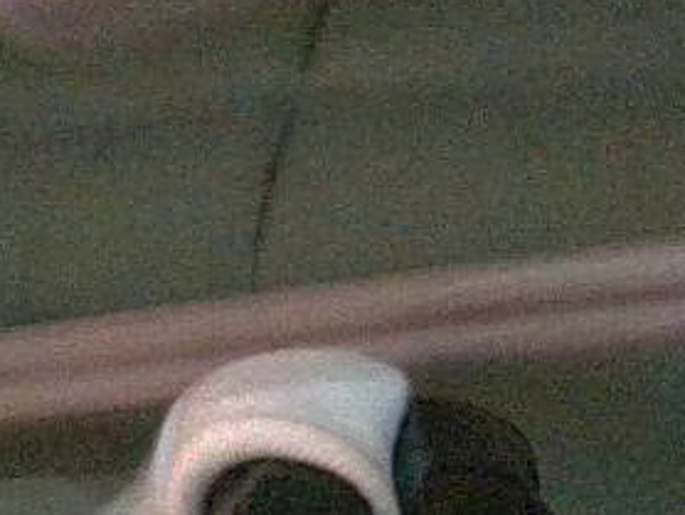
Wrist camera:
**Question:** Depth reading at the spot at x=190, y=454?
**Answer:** 8.1 centimetres.

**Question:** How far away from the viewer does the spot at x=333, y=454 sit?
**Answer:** 7.6 centimetres.

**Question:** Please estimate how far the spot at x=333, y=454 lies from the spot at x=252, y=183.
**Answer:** 59.6 centimetres.

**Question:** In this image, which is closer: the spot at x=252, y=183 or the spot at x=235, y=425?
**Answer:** The spot at x=235, y=425.

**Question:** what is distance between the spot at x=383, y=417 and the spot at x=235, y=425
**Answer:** 1.3 centimetres.

